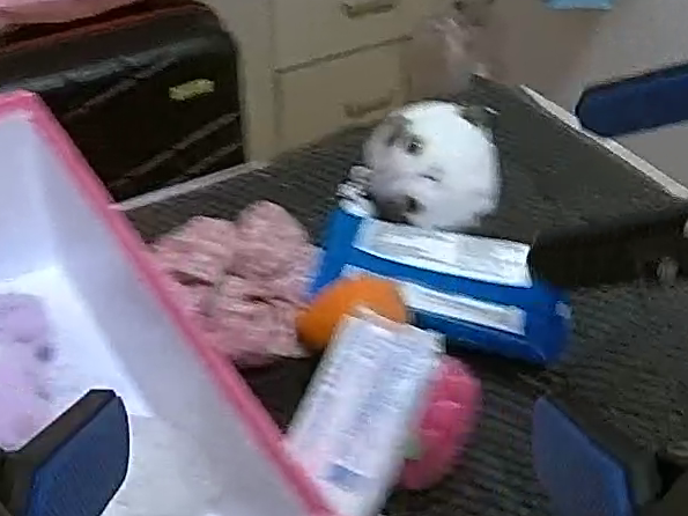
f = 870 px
**Of the black suitcase and the white plush toy located at column 429, row 161, which has the smaller depth? Reply in plain English.**
Looks like the white plush toy.

**How much jaw opening does the white plush toy located at column 429, row 161 require? Reply in plain English.**
My estimate is 74 millimeters.

